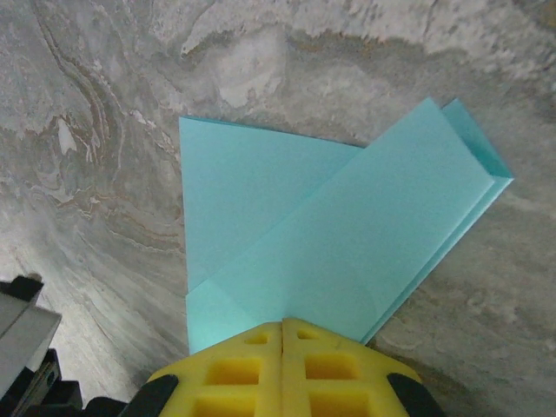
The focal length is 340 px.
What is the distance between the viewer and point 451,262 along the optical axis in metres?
0.06

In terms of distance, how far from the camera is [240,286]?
0.10m

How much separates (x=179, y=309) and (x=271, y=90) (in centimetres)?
9.4

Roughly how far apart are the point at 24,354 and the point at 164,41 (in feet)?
0.32

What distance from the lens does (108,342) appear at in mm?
200

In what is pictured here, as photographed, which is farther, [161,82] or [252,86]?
[161,82]

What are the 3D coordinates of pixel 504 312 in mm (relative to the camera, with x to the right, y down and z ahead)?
(39, 18, 58)

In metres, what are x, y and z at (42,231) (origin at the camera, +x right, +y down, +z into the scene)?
(-0.169, 0.016, 0.239)

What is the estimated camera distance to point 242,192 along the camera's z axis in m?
0.09

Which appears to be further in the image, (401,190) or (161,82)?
(161,82)

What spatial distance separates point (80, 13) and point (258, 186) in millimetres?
110

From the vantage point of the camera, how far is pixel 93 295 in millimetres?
199

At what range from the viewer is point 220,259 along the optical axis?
0.11 metres

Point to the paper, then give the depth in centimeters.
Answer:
(347, 234), 7.4 centimeters

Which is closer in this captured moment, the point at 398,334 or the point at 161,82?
the point at 398,334

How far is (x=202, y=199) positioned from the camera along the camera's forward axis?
10.5cm

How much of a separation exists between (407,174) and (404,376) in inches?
1.47

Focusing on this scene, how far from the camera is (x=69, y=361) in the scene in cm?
27.5
